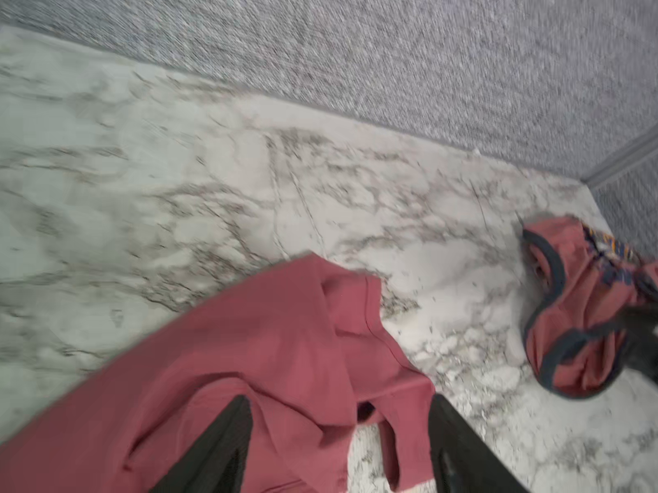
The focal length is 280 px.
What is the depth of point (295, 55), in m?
0.438
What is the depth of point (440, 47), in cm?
44.7
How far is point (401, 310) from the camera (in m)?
0.363
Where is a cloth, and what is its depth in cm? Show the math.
Position in the image: (598, 278)
Edges: (595, 230), (595, 393)
Apparent span = 393 - 230 = 163 px
True span ≈ 25.4 cm
Depth = focal length × true span / apparent span = 280 × 25.4 / 163 = 43.6 cm
